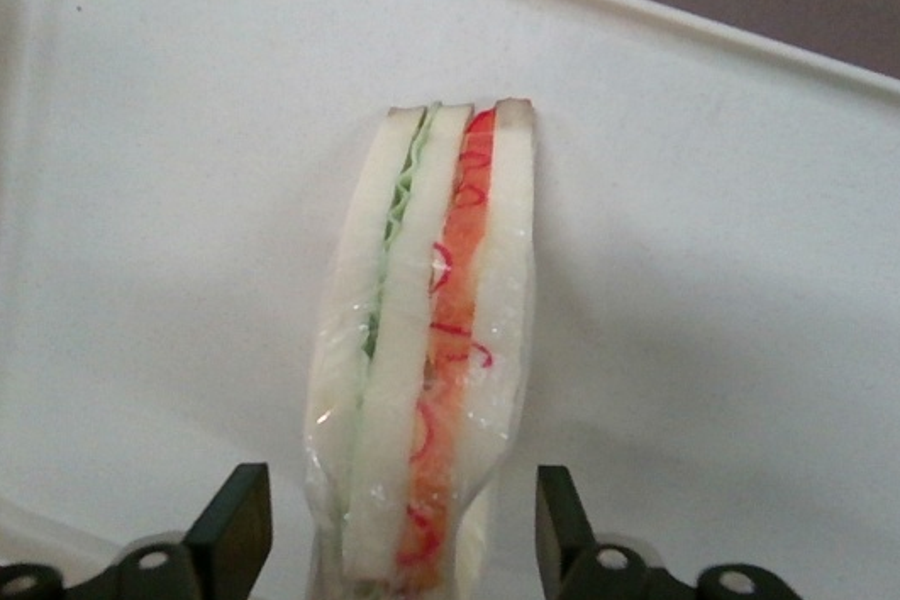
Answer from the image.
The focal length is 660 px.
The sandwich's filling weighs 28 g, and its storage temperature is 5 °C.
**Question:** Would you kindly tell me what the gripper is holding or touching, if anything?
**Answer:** The gripper does not appear to be holding anything, as its jaws are open.

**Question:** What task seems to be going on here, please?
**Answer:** Picking up a wrapped sandwich

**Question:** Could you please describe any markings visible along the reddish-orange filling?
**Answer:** There are thin, curly pinkish-red lines scattered along it.

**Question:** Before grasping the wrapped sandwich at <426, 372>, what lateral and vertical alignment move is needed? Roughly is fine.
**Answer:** 1 cm to the right, 3 cm up.

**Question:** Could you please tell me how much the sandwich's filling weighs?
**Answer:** 28 g

